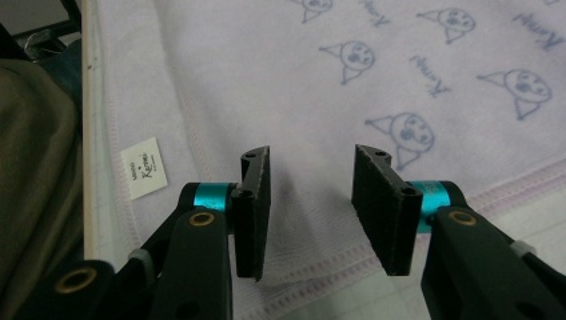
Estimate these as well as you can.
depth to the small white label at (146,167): 0.173 meters
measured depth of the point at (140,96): 0.198 meters
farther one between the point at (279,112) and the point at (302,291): the point at (279,112)
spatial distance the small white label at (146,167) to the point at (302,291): 0.114 meters
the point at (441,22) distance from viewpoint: 0.189 meters
